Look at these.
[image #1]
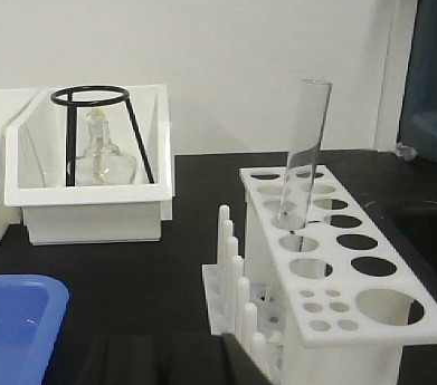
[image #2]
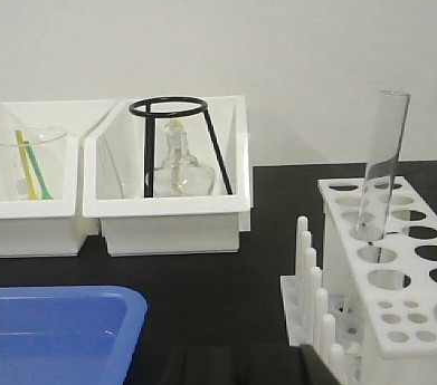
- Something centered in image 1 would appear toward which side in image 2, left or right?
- Right.
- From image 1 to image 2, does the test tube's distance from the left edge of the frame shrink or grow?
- Grow.
